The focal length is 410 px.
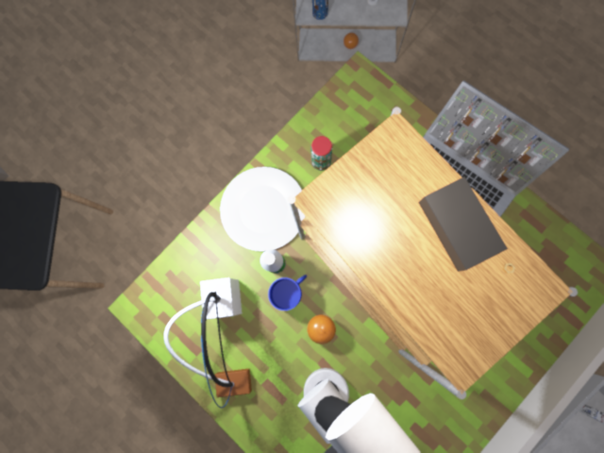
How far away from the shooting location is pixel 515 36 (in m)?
2.177

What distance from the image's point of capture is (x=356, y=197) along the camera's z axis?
734 millimetres

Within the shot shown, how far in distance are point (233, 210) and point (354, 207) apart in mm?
607

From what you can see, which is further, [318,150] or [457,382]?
[318,150]

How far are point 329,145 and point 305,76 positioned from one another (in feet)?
3.968

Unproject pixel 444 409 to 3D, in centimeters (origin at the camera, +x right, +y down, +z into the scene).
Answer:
(39.9, 51.3, 114.4)

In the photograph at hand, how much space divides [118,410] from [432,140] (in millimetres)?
1855

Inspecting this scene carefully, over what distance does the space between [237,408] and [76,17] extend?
2330 mm

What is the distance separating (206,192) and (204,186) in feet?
0.106

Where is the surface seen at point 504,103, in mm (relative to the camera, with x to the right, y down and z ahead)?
(1053, -641, 2118)

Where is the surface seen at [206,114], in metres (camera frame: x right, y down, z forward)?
(-0.513, -0.599, 2.182)

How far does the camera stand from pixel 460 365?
0.679m

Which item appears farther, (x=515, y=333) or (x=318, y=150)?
(x=318, y=150)

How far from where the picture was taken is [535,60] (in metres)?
2.149

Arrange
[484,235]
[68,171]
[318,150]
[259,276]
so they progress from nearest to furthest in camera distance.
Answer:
1. [484,235]
2. [318,150]
3. [259,276]
4. [68,171]

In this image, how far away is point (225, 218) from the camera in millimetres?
1247

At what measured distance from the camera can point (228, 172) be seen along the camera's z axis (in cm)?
212.3

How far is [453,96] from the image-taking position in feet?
3.752

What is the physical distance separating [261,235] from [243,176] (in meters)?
0.195

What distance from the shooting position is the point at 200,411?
76.14 inches

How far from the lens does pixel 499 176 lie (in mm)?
1211

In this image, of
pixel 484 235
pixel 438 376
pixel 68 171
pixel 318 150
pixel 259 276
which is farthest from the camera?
pixel 68 171
